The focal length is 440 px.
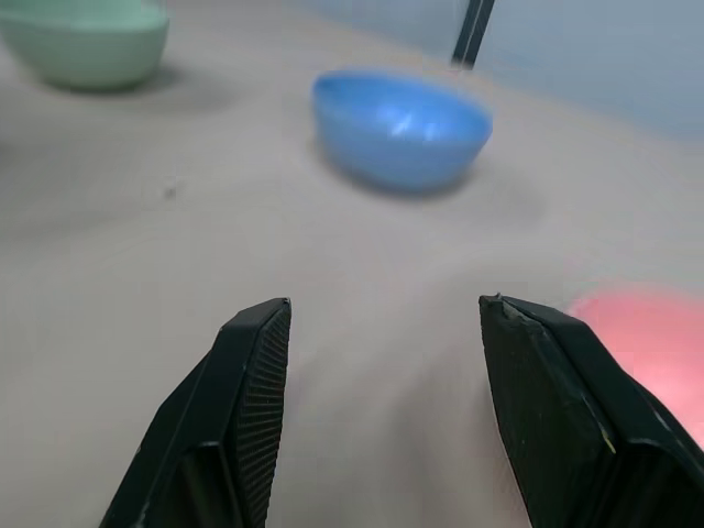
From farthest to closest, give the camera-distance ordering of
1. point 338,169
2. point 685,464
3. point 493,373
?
point 338,169, point 493,373, point 685,464

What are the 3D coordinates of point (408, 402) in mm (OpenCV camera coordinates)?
(25, 55, 174)

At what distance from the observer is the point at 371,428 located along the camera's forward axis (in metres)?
0.161

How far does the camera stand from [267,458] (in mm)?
74

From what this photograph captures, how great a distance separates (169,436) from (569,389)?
5.7 centimetres

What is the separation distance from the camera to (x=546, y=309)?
0.278ft

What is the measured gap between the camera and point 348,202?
0.292 meters

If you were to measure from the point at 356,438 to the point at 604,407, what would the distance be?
4.36 inches

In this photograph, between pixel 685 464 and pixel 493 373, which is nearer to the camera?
pixel 685 464

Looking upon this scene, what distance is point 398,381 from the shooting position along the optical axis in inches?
7.13

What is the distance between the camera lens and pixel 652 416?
0.193 feet

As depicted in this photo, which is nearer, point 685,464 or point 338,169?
point 685,464

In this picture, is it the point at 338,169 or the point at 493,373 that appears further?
the point at 338,169

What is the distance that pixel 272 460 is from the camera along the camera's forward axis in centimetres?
7.7

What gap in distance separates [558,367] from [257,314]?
0.176 ft

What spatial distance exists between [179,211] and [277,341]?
18.5 cm

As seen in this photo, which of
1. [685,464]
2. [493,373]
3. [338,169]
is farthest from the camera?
[338,169]

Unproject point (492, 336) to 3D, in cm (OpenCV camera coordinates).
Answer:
(3.2, 1.6, 9.5)

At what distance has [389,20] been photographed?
894 millimetres

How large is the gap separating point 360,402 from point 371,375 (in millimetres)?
15

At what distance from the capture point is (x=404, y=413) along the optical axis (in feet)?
0.556

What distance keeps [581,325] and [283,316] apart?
0.188 feet

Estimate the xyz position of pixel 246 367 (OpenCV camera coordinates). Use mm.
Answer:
(-16, 16, 68)
